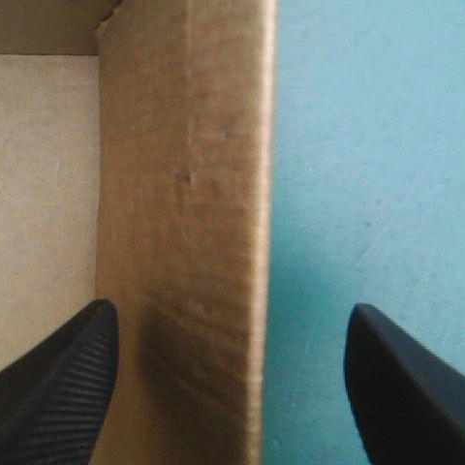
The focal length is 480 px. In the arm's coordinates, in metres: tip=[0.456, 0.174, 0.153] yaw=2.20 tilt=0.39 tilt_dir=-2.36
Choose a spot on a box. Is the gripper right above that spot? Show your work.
Box: pixel (84, 176)
Where the gripper would land: (231, 335)
Gap right in the picture ≈ -0.060 m
Gap up in the picture ≈ 0.045 m
Picture right, in the arm's axes = (cos(yaw), sin(yaw)) = (cos(2.20), sin(2.20)) = (-0.589, 0.808)
Picture up, in the arm's axes = (-sin(yaw), cos(yaw)) = (-0.808, -0.589)
Move = gap right × picture right + gap up × picture up = -0.060 × (-0.589, 0.808) + 0.045 × (-0.808, -0.589) = (-0.001, -0.075) m
New position = tip + move = (0.456, 0.174) + (-0.001, -0.075) = (0.455, 0.099) m
Length of the move = √((-0.001)² + (-0.075)²) = 0.075 m
Lined up (within 0.02 m)? 0.075 ≥ 0.02, so no
